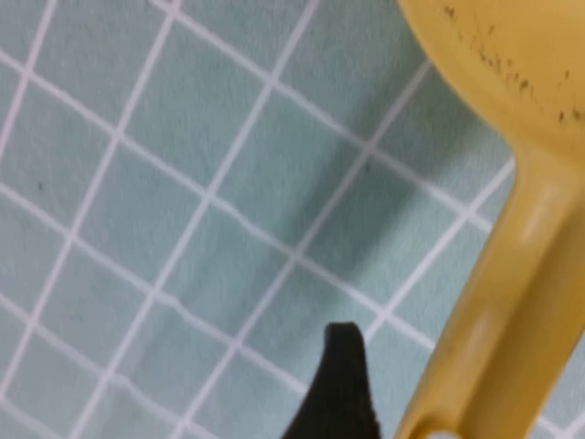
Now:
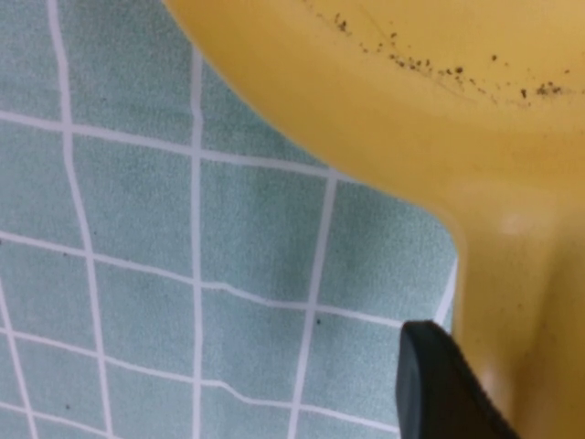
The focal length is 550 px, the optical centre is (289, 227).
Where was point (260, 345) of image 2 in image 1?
[300, 175]
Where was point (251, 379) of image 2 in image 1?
[272, 210]
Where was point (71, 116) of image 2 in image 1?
out of view
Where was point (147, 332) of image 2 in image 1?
[195, 128]
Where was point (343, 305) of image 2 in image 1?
[399, 156]
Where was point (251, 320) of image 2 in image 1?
[306, 146]
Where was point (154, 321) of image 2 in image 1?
[208, 118]
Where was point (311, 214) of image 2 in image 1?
[417, 53]
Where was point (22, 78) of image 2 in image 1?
out of view
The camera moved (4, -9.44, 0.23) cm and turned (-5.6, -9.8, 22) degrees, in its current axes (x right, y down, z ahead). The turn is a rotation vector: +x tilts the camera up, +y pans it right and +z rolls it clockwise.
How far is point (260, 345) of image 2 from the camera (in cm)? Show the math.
Same point in image 1: (300, 175)
Lens distortion: small
With the camera's turn undone = (300, 175) rotated by (5.6, 9.8, -22) degrees = (362, 102)
Disparity in y = 102 - 345 = -243 px
Pixels from centre = 102 - 227 = -125 px
Depth = (focal length · move down - pixels from centre · move ahead) / disparity = (550 · (-9.44) - (-125) · 0.23) / (-243) = (-5192 - (-28.75)) / (-243) = -5163.25 / (-243) = 21.2 cm
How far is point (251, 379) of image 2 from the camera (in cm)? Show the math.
Same point in image 1: (272, 210)
Lens distortion: small
With the camera's turn undone = (272, 210) rotated by (5.6, 9.8, -22) degrees = (349, 146)
Disparity in y = 146 - 379 = -233 px
Pixels from centre = 146 - 227 = -81 px
Depth = (focal length · move down - pixels from centre · move ahead) / disparity = (550 · (-9.44) - (-81) · 0.23) / (-233) = (-5192 - (-18.63)) / (-233) = -5173.37 / (-233) = 22.2 cm
